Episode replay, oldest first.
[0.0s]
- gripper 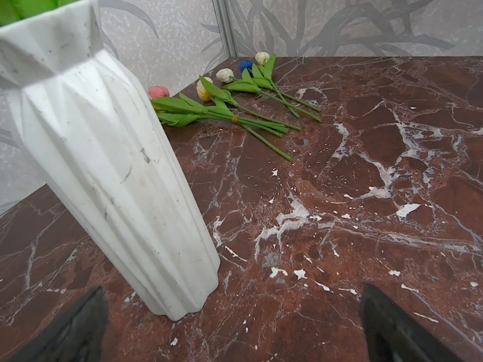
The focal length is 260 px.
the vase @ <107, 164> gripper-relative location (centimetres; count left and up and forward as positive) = 7.4, 1.5, 7.3
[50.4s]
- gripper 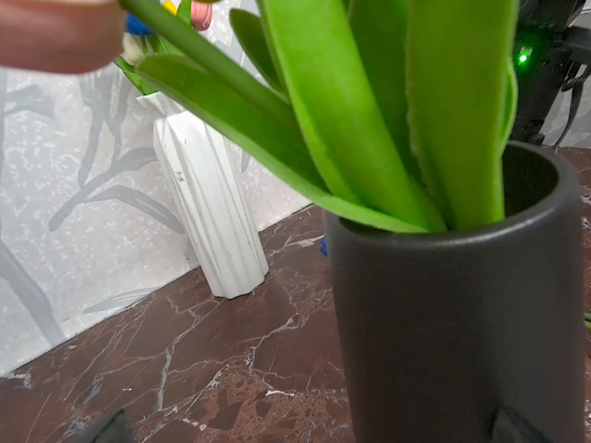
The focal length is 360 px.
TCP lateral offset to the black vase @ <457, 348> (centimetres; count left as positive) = -3.6
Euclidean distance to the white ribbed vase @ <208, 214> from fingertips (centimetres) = 34.7
